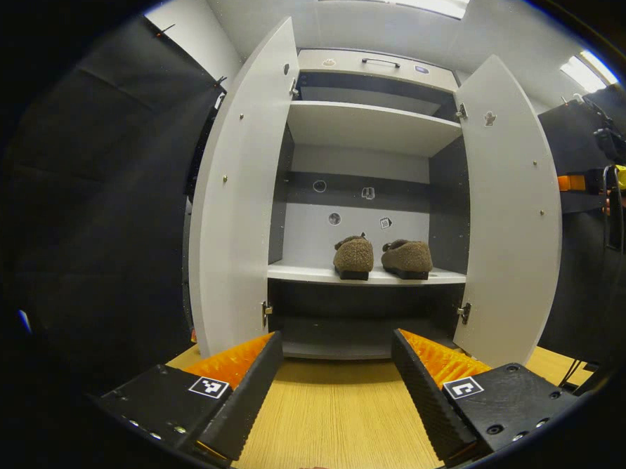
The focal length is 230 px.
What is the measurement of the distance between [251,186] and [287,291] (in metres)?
0.457

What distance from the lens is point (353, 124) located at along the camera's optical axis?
0.548m

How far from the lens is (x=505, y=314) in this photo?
0.256m

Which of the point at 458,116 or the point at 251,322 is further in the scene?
the point at 458,116

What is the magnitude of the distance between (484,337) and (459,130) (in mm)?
565

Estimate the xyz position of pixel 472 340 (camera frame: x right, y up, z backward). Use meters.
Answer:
(0.325, -0.255, -0.332)

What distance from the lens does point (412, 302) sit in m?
0.648

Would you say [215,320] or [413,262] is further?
[413,262]

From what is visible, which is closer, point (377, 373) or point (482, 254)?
point (482, 254)

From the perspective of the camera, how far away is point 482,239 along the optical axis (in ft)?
1.204

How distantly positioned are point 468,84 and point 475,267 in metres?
0.521

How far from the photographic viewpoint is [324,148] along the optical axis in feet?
2.386

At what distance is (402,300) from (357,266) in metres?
0.383

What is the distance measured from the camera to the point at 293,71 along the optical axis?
16.50 inches

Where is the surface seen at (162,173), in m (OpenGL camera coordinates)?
(-0.627, 0.281, -0.742)

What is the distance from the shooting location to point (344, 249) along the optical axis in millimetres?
401

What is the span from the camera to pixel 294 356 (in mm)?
405
